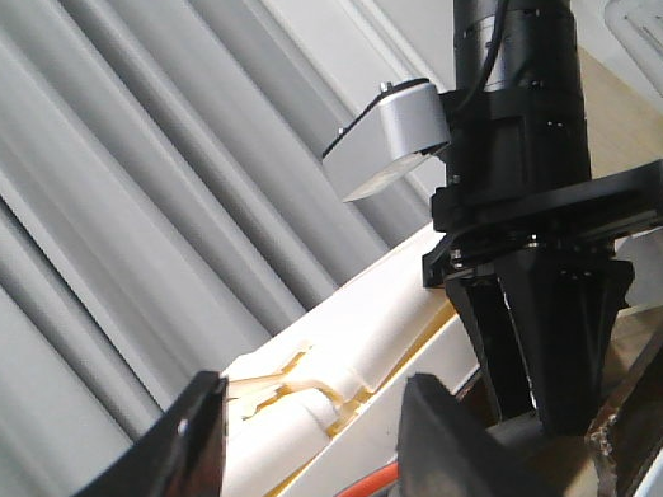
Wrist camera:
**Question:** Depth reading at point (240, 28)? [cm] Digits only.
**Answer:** 104.7

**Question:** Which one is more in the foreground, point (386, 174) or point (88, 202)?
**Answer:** point (386, 174)

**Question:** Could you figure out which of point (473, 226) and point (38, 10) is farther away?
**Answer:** point (38, 10)

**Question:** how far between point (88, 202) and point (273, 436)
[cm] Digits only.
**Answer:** 63.1

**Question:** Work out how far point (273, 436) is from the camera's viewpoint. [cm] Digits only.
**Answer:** 29.4

